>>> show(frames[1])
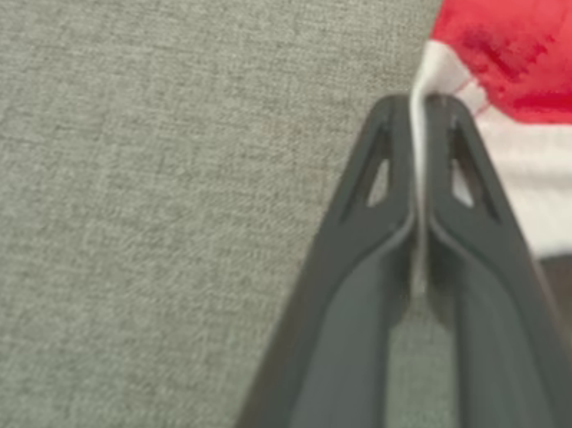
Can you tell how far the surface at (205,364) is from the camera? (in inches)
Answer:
5.1 in
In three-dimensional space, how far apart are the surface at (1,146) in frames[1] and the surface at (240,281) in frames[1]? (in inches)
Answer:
2.2 in
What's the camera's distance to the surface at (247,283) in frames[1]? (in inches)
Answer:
5.4 in
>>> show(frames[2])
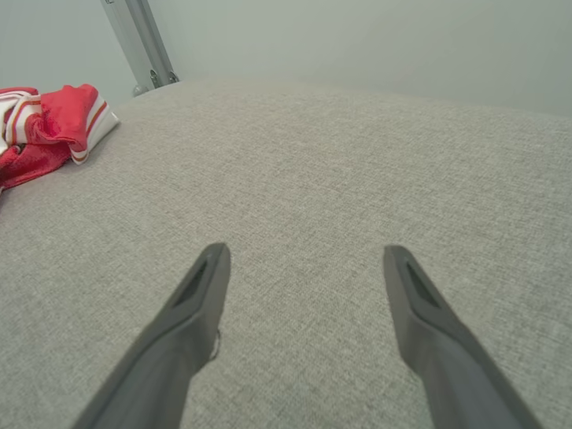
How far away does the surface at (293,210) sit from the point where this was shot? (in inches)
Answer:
8.3 in
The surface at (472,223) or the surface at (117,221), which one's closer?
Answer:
the surface at (472,223)
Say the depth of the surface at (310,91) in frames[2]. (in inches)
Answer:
14.4 in
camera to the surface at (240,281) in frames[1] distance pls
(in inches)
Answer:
5.4 in
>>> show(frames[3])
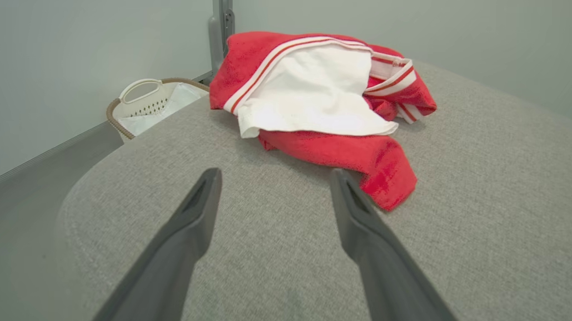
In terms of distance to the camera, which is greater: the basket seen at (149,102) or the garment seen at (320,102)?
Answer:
the basket
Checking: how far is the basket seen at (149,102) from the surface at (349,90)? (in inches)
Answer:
24.0 in
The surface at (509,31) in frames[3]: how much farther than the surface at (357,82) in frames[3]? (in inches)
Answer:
12.4 in
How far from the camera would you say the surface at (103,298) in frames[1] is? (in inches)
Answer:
5.3 in
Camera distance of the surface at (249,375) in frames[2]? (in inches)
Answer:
5.5 in
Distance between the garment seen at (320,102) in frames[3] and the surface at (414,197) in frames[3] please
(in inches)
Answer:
4.0 in
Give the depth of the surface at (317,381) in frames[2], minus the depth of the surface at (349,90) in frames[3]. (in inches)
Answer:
-4.5 in
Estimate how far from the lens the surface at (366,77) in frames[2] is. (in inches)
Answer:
25.8 in
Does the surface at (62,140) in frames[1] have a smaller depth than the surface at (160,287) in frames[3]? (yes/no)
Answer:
no
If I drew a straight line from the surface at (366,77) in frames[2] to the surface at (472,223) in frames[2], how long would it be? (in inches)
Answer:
21.2 in
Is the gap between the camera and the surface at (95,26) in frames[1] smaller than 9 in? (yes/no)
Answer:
yes
